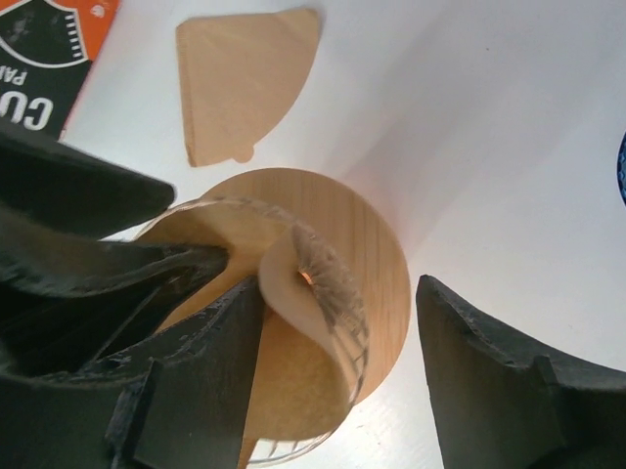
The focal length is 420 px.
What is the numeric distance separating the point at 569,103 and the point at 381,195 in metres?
0.147

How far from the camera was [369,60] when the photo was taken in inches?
12.25

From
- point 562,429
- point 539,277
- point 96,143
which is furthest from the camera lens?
point 96,143

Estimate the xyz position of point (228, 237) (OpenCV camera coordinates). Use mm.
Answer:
(-32, 1, 167)

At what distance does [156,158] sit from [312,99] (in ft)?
0.461

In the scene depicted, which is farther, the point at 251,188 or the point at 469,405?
the point at 251,188

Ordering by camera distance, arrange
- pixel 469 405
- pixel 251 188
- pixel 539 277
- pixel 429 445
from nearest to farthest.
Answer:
pixel 469 405 < pixel 251 188 < pixel 539 277 < pixel 429 445

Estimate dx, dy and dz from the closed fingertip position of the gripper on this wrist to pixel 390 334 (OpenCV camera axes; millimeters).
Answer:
(24, 26, 30)

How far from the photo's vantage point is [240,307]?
4.60 inches

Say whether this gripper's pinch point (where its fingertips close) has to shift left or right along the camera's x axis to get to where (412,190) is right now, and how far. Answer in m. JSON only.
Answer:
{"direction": "right", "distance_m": 0.065}

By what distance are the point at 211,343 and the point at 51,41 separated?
33.3 cm

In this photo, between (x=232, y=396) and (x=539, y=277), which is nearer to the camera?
(x=232, y=396)

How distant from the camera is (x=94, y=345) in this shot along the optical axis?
12.8cm

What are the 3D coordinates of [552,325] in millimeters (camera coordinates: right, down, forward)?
(176, 68, 297)

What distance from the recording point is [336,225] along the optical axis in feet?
0.595

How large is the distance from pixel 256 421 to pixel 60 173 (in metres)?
0.104

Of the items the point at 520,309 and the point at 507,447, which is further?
the point at 520,309

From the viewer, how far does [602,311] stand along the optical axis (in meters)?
0.287

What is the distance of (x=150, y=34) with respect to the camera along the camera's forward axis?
0.351m

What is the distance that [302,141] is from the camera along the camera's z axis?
1.081 ft

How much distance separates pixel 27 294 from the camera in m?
0.096

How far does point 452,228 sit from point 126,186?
225mm

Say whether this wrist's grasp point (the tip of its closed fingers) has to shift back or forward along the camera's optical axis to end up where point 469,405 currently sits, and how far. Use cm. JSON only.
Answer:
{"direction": "back", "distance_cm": 6.1}

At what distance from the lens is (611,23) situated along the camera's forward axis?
0.269 m

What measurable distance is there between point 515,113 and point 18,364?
0.307 meters

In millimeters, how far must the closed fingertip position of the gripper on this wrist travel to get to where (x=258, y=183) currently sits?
68

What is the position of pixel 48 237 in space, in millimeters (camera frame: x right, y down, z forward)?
(-56, 1, 93)
